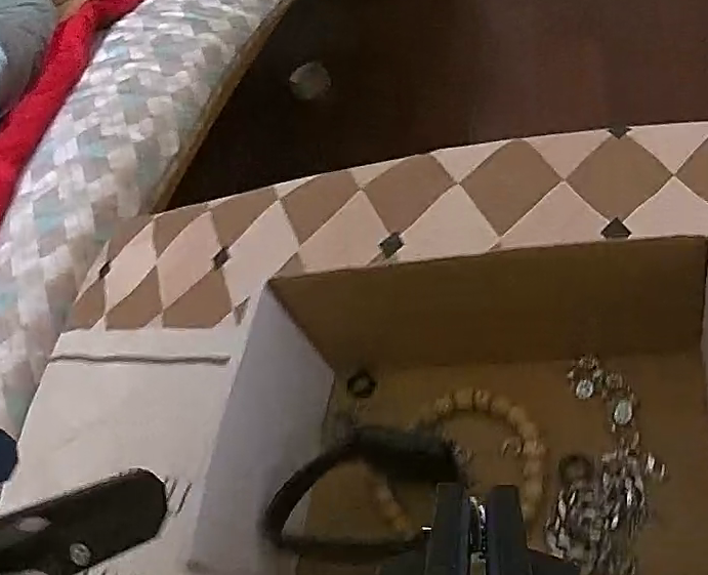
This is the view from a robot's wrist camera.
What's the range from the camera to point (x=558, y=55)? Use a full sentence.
From the viewpoint of this photo, point (x=558, y=55) is 117.8 cm away.
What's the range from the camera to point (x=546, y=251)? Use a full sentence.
From the viewpoint of this photo, point (x=546, y=251) is 21.3 cm away.
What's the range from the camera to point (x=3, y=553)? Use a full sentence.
From the viewpoint of this photo, point (x=3, y=553) is 10.4 cm away.
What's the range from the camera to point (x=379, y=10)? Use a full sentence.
From the viewpoint of this photo, point (x=379, y=10) is 159.7 cm away.
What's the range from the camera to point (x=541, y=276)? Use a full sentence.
From the viewpoint of this photo, point (x=541, y=276) is 22.2 cm away.
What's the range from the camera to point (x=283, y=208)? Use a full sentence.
From the viewpoint of this photo, point (x=283, y=208) is 40.4 cm away.
